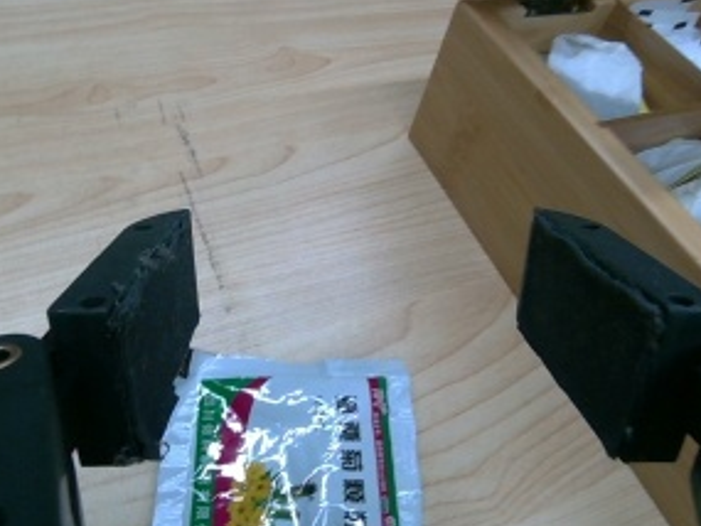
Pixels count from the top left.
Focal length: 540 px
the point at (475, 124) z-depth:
8.9 in
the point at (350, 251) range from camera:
8.9 in
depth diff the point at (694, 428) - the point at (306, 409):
-3.8 in
